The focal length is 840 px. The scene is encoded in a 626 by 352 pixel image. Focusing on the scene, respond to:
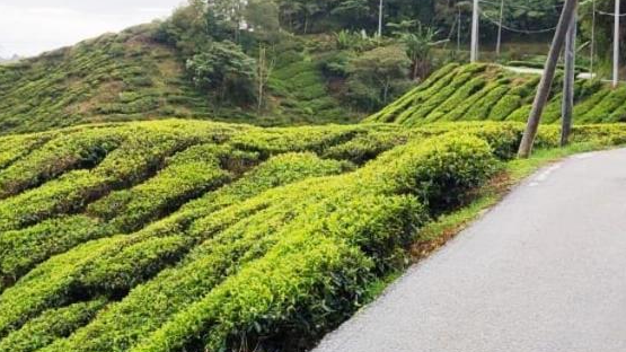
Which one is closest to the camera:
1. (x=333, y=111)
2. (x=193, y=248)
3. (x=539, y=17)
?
(x=193, y=248)

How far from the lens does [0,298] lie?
36.5 feet

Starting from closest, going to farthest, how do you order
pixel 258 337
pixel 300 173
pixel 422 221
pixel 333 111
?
pixel 258 337 → pixel 422 221 → pixel 300 173 → pixel 333 111

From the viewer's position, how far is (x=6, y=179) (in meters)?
15.4

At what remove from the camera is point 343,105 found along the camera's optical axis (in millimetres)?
49302

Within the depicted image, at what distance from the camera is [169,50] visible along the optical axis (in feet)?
162

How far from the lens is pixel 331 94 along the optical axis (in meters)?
50.2

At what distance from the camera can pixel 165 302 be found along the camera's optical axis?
8650 mm

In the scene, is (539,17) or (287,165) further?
(539,17)

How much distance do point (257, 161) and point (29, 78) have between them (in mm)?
39259

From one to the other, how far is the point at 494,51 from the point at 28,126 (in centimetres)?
3180

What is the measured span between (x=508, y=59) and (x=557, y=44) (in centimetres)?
4216

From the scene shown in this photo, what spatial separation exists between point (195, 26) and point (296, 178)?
124 feet

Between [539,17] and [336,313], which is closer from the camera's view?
[336,313]

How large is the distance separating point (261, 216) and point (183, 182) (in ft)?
11.7

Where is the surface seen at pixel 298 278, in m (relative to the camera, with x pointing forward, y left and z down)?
(6.25, 0.12, 0.77)

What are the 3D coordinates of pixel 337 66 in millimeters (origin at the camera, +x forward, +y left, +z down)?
(51074, -1369, -6509)

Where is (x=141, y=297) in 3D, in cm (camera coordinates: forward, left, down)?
(913, 191, 135)

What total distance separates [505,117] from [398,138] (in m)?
19.9

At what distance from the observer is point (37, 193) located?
14.3 meters

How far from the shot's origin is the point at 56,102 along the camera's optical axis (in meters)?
44.6

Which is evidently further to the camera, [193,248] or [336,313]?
[193,248]

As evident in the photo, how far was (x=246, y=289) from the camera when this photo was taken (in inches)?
241
